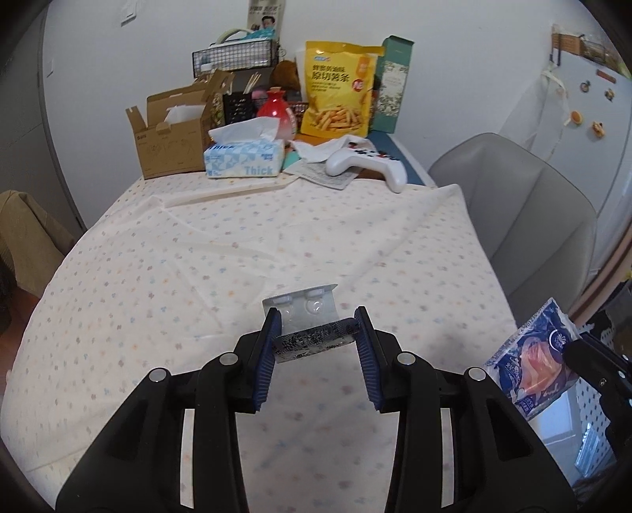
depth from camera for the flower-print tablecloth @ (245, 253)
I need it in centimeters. 27.8 centimeters.
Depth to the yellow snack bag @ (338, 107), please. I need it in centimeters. 55.8 centimeters.
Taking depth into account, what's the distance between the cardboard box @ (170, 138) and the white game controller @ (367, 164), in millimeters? 393 millimeters.
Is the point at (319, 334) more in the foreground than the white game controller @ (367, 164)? Yes.
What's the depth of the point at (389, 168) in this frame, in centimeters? 41.0 centimeters.
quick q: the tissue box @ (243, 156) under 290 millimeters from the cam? No.
